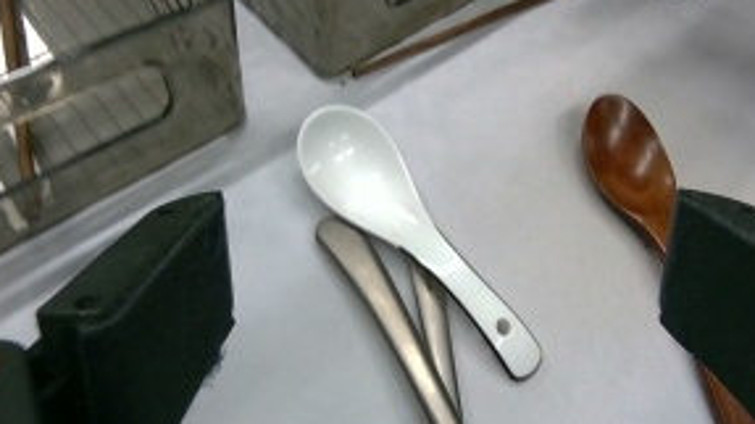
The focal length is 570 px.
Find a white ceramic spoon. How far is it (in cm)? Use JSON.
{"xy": [353, 167], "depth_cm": 24.3}
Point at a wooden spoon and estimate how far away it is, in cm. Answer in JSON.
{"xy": [624, 151], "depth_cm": 26.0}
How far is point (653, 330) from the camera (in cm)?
23.4
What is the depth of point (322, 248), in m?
0.23
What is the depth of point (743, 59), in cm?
33.5
